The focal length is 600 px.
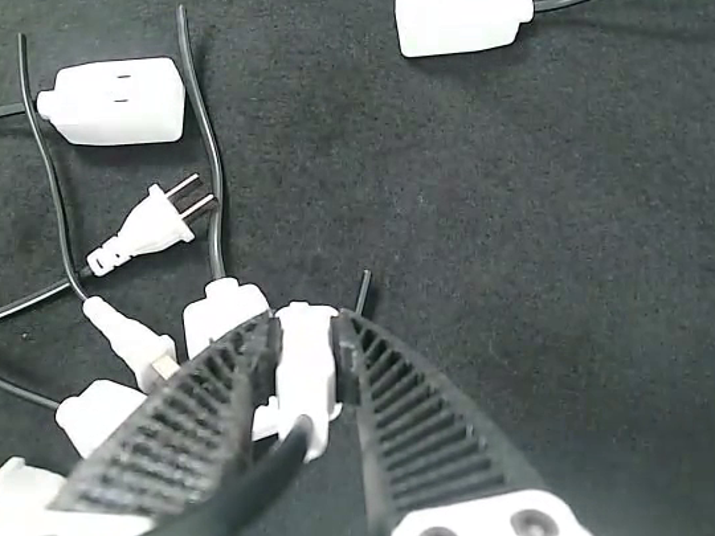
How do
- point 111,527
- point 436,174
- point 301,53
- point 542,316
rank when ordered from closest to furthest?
point 111,527, point 542,316, point 436,174, point 301,53

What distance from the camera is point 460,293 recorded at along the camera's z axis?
220 mm

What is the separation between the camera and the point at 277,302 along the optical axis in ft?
0.731

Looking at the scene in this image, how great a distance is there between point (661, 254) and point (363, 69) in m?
0.140

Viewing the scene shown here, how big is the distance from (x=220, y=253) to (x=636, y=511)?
0.165 m

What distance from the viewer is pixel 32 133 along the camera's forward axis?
0.255 metres

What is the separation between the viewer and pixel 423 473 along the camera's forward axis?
8.8 centimetres

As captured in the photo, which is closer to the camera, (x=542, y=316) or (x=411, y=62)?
(x=542, y=316)

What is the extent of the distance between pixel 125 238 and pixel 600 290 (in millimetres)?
175

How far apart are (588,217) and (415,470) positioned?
0.168m

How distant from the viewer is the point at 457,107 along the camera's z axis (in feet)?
0.817

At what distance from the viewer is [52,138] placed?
25.5 centimetres

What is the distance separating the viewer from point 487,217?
23.1cm

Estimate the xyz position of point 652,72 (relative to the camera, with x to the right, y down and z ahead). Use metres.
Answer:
(0.122, -0.081, 0.250)

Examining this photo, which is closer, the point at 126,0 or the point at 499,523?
the point at 499,523

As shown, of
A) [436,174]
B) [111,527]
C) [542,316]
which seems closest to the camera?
[111,527]

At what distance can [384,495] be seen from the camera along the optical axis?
8.5cm

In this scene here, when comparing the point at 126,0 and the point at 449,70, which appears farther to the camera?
the point at 126,0

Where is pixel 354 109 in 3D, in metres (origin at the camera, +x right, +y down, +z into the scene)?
(-0.001, -0.067, 0.251)

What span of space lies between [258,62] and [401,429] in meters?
0.209

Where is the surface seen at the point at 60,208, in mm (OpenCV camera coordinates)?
(-119, -24, 239)

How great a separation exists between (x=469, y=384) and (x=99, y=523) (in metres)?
0.150

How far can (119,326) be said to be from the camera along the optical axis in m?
0.209
